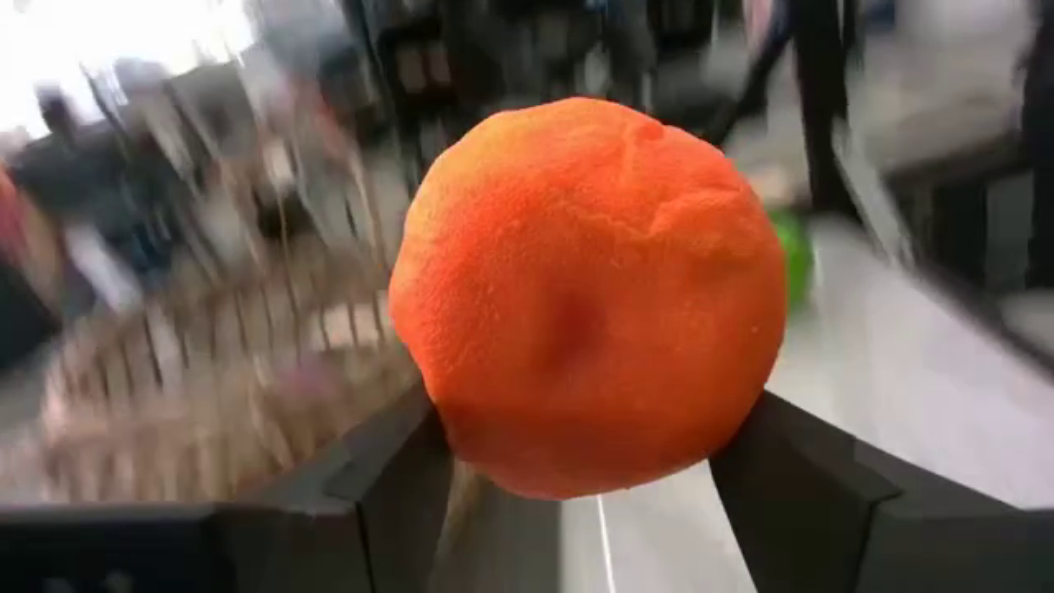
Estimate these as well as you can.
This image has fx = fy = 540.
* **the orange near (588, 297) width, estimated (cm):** 6
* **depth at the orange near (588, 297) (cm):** 8
